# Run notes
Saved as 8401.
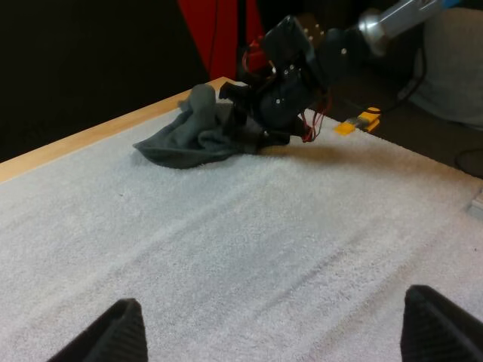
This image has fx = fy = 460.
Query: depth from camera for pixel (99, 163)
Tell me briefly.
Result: From the lens, pixel (99, 163) is about 66.8 cm away.
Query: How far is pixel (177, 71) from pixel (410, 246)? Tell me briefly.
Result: Straight-line distance, pixel (177, 71) to pixel (410, 246): 63.4 cm.
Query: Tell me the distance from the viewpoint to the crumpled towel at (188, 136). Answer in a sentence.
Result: Judging by eye, the crumpled towel at (188, 136) is 72.5 cm from the camera.
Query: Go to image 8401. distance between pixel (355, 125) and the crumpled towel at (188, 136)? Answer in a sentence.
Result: The distance of pixel (355, 125) from the crumpled towel at (188, 136) is about 27.7 cm.
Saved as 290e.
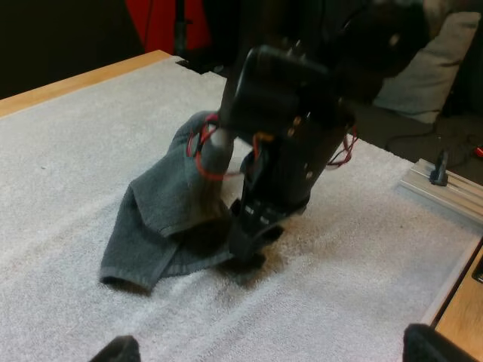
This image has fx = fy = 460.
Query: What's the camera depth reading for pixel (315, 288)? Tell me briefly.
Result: Pixel (315, 288) lies at roughly 46.5 cm from the camera.
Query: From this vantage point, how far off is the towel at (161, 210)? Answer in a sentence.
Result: Judging by eye, the towel at (161, 210) is 45.0 cm from the camera.
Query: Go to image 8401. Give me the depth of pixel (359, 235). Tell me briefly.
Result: The distance between the lens and pixel (359, 235) is 54.4 cm.
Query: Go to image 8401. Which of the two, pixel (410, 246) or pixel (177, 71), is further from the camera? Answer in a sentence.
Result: Out of pixel (410, 246) and pixel (177, 71), the one further from the camera is pixel (177, 71).
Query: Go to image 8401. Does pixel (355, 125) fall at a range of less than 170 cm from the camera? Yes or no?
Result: yes
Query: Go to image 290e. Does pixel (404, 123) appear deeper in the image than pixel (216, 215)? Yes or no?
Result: yes
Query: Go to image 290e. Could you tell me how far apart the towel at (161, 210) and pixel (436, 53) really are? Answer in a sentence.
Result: The vector from the towel at (161, 210) to pixel (436, 53) has a length of 88.2 cm.
